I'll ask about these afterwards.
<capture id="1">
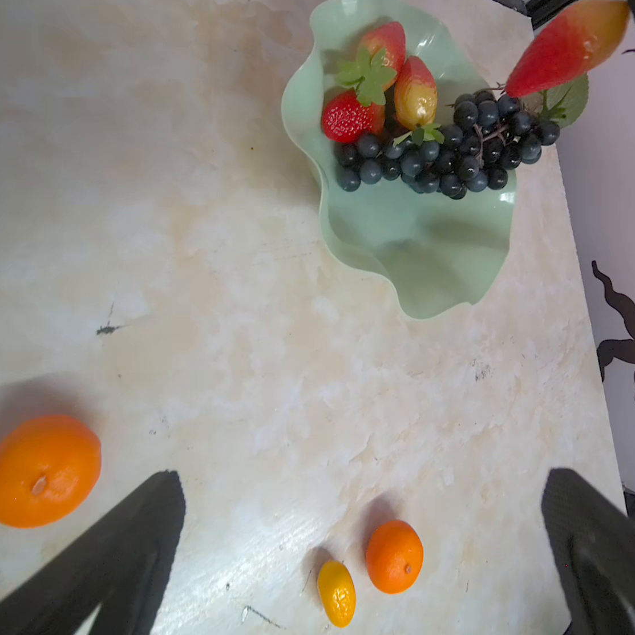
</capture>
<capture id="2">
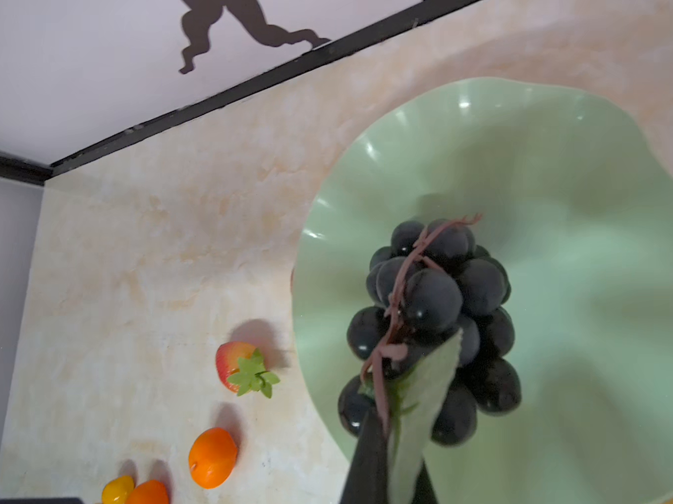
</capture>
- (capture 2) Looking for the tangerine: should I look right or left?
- left
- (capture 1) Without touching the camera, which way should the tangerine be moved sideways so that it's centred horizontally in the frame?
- right
